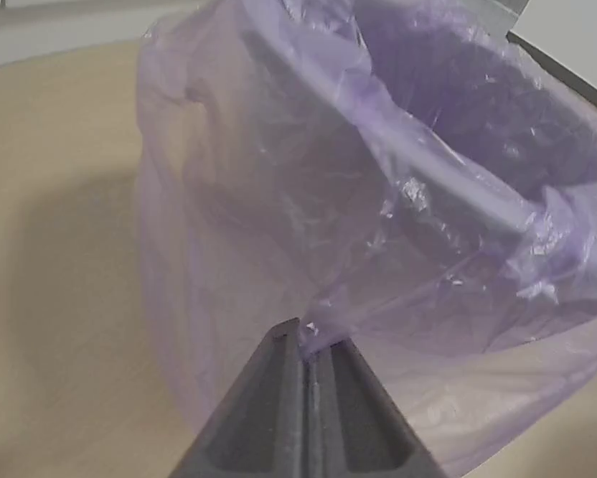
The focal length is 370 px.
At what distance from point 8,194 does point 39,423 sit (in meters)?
0.194

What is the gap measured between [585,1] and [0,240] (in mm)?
2526

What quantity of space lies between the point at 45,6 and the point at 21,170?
0.230 metres

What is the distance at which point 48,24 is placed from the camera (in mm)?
368

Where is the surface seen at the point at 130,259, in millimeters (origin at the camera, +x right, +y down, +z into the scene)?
(-137, 21, 298)

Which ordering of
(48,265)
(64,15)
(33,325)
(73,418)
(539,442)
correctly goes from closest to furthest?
1. (73,418)
2. (33,325)
3. (48,265)
4. (539,442)
5. (64,15)

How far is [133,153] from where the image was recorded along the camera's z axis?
36.6 centimetres

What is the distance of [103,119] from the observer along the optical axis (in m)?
0.377

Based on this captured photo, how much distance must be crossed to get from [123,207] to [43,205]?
7.1cm

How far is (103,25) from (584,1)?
234.9 cm

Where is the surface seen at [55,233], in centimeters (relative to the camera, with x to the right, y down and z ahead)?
(-20.1, 0.5, 28.1)

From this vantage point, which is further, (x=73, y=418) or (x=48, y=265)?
(x=48, y=265)

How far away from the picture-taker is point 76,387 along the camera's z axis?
226 mm

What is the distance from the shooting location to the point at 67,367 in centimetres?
23.1

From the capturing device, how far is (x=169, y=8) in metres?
0.499

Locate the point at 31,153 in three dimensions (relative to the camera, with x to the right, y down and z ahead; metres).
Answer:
(-0.263, -0.070, 0.313)

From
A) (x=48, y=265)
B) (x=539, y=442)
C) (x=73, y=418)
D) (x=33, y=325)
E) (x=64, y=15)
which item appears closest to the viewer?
(x=73, y=418)

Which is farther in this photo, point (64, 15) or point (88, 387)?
point (64, 15)

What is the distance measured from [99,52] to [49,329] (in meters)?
0.402

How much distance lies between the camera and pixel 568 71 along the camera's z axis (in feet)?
5.616

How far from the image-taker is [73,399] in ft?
0.726

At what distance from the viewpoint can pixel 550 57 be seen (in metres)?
1.734
